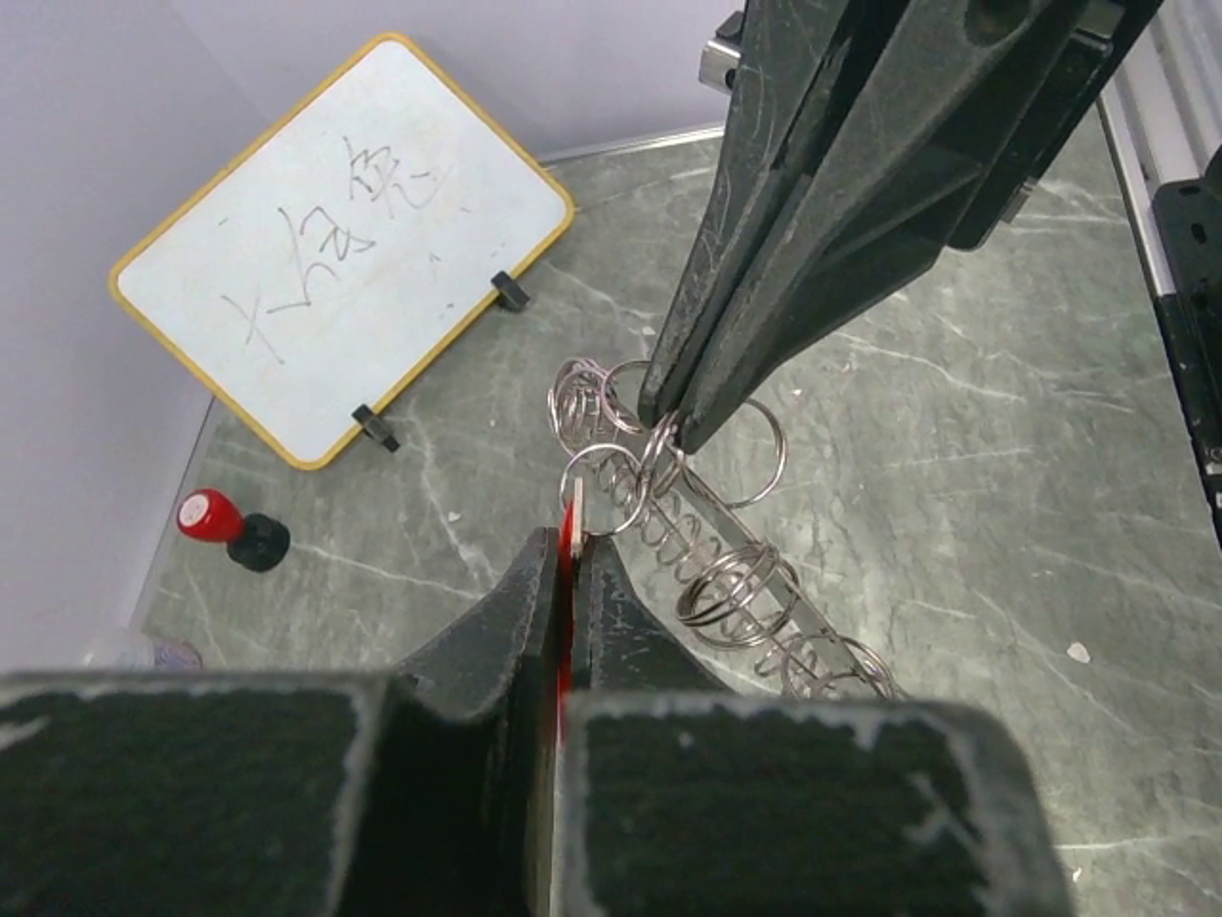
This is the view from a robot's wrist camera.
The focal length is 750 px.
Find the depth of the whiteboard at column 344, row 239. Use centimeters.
About 56.8 centimeters
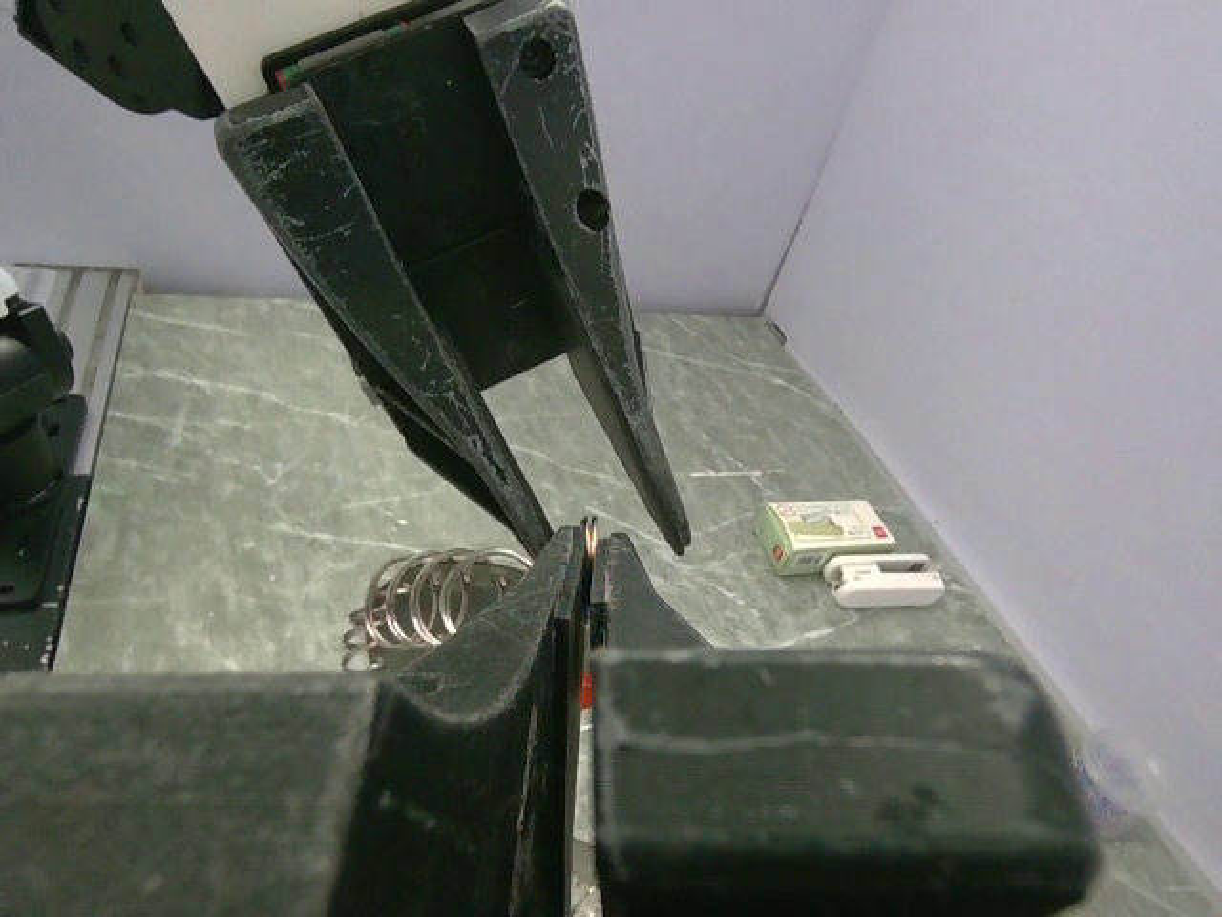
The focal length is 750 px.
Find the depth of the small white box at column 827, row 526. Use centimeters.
About 65.1 centimeters
